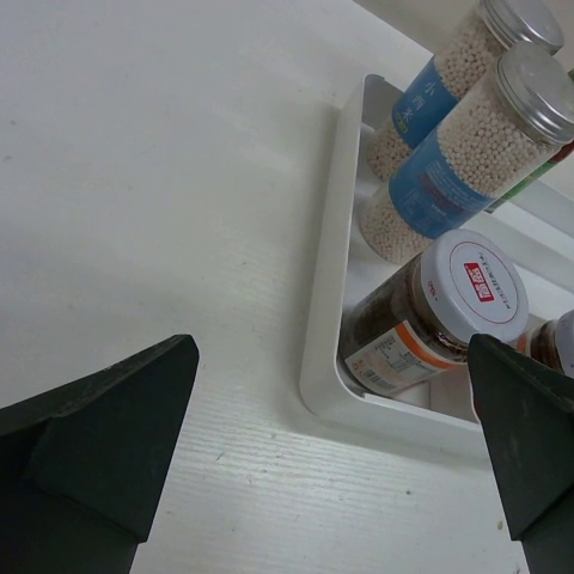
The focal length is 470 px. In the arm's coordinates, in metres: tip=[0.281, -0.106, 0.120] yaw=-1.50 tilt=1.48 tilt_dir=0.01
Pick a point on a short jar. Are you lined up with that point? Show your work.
Short jar: at (444, 305)
Going straight down, the gripper lands at: (221, 431)
Gap right in the picture ≈ 0.064 m
Gap up in the picture ≈ 0.043 m
Picture right, in the arm's axes = (cos(yaw), sin(yaw)) = (cos(-1.50), sin(-1.50)) = (0.071, -0.997)
Picture up, in the arm's axes = (-sin(yaw), cos(yaw)) = (0.997, 0.071)
Move = gap right × picture right + gap up × picture up = 0.064 × (0.071, -0.997) + 0.043 × (0.997, 0.071) = (0.047, -0.061) m
Target = tip + move = (0.281, -0.106) + (0.047, -0.061) = (0.328, -0.167) m
Length of the move = √(0.047² + (-0.061)²) = 0.077 m
Lined up (within 0.02 m)? 0.077 ≥ 0.02, so no
